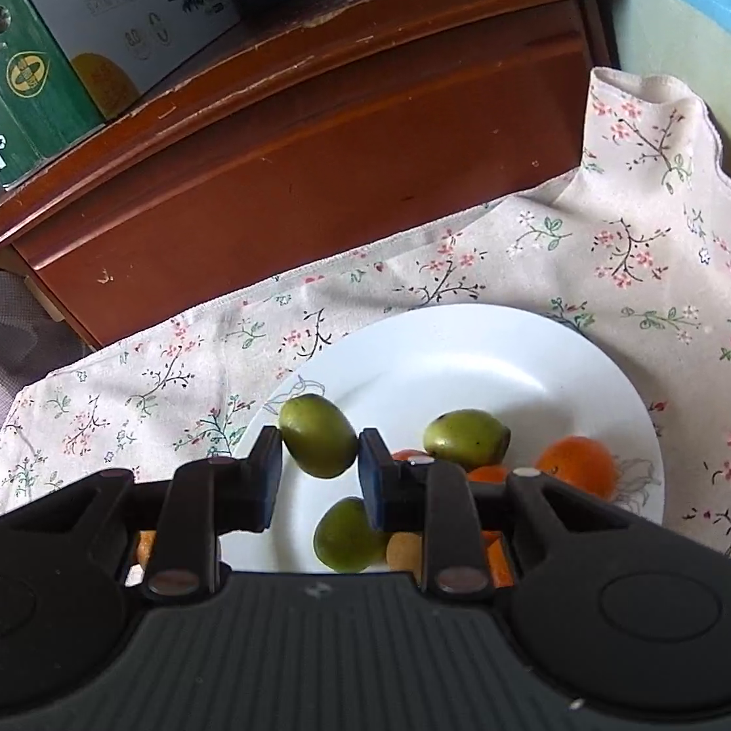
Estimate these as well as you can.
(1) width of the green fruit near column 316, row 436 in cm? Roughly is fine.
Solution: 2 centimeters.
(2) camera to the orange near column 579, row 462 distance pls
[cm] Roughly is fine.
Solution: 15 centimeters.
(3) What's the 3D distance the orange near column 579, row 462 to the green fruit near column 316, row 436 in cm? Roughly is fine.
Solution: 10 centimeters.
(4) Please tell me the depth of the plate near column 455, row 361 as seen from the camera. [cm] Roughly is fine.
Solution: 24 centimeters.
